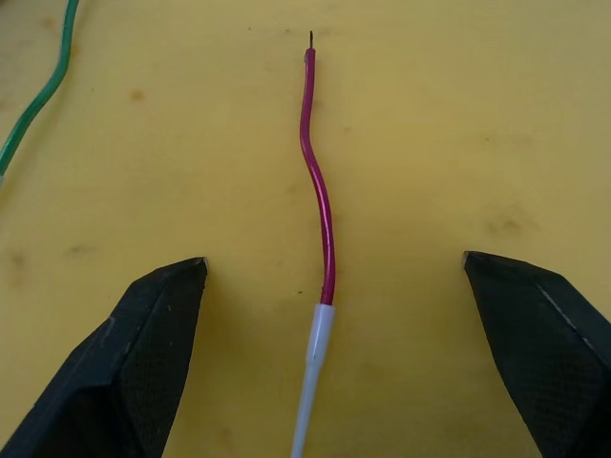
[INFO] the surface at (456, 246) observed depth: 107 mm.
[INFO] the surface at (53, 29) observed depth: 146 mm.
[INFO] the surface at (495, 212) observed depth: 112 mm.
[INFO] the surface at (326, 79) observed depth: 134 mm.
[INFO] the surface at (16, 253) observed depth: 110 mm.
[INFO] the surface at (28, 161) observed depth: 123 mm.
